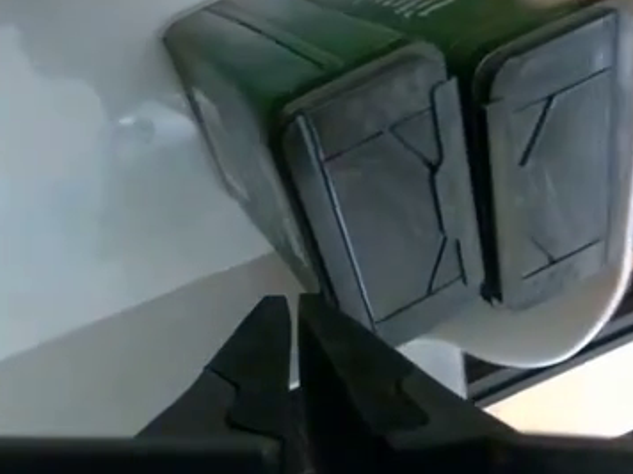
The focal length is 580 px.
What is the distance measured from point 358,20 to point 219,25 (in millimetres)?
39

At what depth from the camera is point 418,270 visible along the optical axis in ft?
0.359

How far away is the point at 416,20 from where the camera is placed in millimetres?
111

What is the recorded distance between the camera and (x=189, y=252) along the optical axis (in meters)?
0.190

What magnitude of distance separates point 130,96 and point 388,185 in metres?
0.092

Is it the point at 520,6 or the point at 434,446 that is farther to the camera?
the point at 520,6

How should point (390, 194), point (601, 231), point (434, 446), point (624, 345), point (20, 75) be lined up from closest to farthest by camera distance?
point (434, 446) → point (390, 194) → point (601, 231) → point (20, 75) → point (624, 345)

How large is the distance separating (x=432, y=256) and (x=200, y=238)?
0.099m

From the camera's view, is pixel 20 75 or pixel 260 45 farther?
pixel 20 75

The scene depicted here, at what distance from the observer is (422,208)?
4.09 inches

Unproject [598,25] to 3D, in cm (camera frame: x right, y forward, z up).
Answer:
(4.4, 9.8, 3.4)

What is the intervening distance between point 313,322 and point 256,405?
0.028 metres

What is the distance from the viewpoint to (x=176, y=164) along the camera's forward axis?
0.172m

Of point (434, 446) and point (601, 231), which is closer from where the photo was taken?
point (434, 446)

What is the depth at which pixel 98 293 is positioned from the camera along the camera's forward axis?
0.609 feet

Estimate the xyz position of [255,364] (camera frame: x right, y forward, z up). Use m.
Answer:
(-0.008, 0.075, -0.016)

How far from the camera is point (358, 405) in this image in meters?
0.070

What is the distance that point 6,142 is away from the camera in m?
0.151

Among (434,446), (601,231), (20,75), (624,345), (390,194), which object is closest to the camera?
(434,446)

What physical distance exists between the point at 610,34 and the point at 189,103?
0.346 ft

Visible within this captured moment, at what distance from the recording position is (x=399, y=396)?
0.230ft

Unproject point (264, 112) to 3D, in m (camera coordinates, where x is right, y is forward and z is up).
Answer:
(-0.009, 0.092, 0.020)
